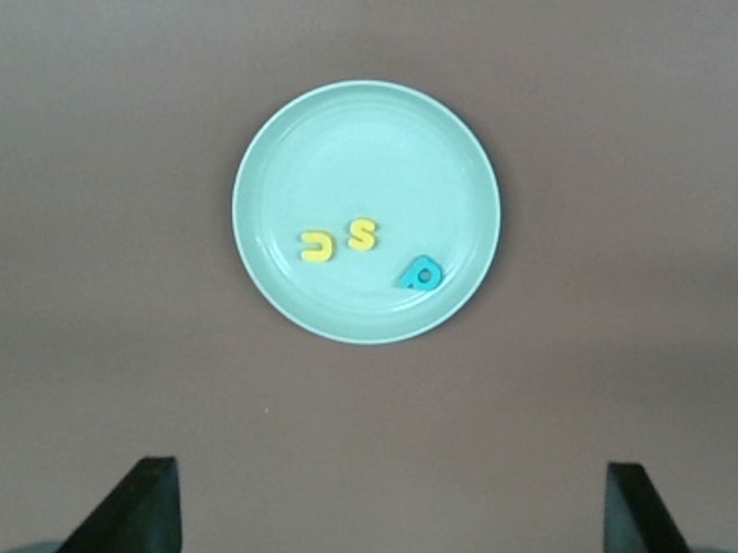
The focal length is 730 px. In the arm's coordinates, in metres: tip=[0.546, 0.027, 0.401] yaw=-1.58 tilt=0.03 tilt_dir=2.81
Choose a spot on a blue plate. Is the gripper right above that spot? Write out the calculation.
Blue plate: pixel (364, 179)
Where the gripper would land: (433, 215)
Offset right in the image ~ -0.052 m
Offset up in the image ~ 0.029 m
Image right, in the arm's axes = (cos(yaw), sin(yaw)) = (cos(-1.58), sin(-1.58)) = (-0.009, -1.000)
Image up, in the arm's axes = (-sin(yaw), cos(yaw)) = (1.000, -0.009)
Move = offset right * image right + offset up * image up = -0.052 * (-0.009, -1.000) + 0.029 * (1.000, -0.009) = (0.029, 0.052) m
Goal = tip + move = (0.546, 0.027) + (0.029, 0.052) = (0.575, 0.079) m
Length of the move = sqrt(0.029**2 + 0.052**2) = 0.060 m
Lined up (within 0.02 m)? 0.060 >= 0.02, so no
